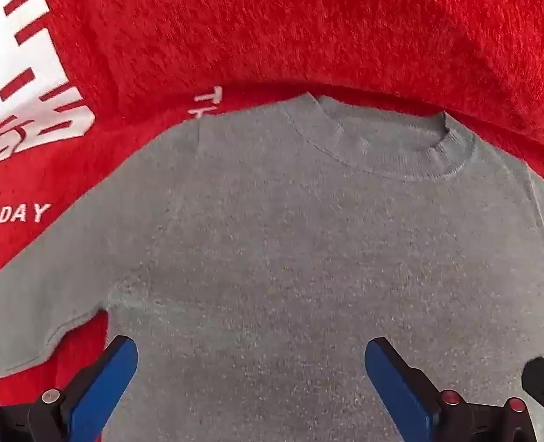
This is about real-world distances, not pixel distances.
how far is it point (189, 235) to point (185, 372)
Approx. 0.102 meters.
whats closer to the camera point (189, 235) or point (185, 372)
Point (185, 372).
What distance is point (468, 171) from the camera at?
Approx. 0.222 meters.
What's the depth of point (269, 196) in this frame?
Approx. 0.218 meters.
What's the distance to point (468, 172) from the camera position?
Approx. 0.222 meters.
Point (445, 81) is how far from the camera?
Approx. 0.202 meters.
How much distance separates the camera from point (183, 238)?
Approx. 0.203 meters.
